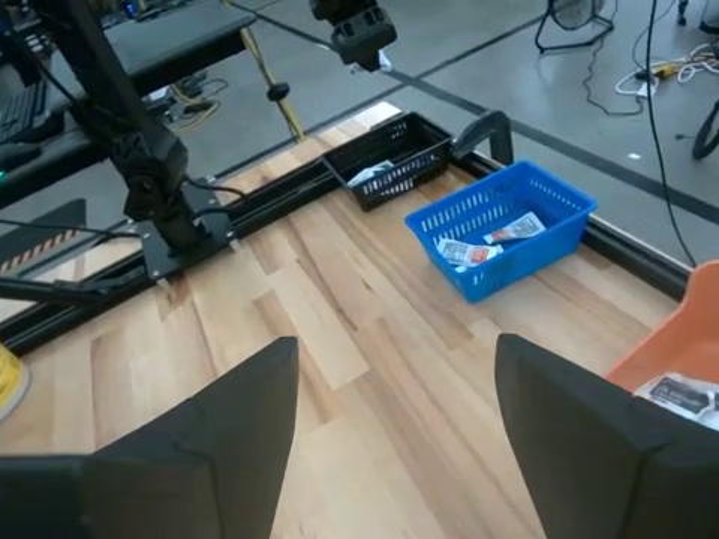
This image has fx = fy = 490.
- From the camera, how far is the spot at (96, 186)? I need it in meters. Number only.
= 3.06
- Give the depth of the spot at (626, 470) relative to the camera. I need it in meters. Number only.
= 0.06
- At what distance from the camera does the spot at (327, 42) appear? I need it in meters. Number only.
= 3.77
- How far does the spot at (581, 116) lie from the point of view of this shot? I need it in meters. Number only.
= 2.20
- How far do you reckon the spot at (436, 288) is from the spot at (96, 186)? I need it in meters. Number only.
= 3.15
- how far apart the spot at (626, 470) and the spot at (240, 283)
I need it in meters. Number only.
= 0.57
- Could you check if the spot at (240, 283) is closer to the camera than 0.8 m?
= Yep
